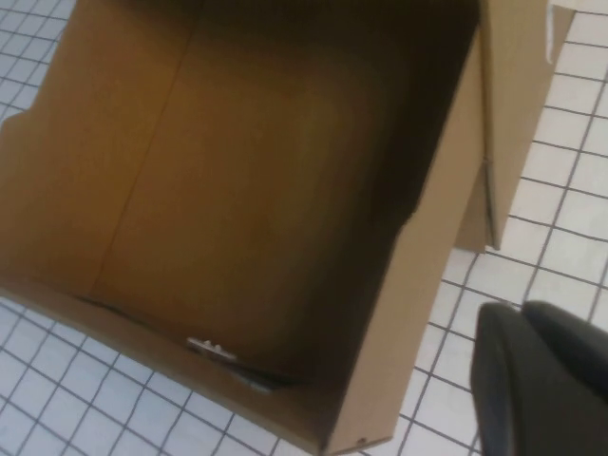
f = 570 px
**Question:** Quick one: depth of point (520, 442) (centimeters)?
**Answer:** 7.2 centimeters

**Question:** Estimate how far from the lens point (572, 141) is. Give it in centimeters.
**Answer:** 50.4 centimeters

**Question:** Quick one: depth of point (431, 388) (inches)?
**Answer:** 18.0 inches

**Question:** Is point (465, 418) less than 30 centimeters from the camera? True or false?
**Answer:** false

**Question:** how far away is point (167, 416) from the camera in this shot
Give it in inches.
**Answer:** 20.2 inches

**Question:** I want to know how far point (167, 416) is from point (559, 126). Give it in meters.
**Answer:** 0.431 meters

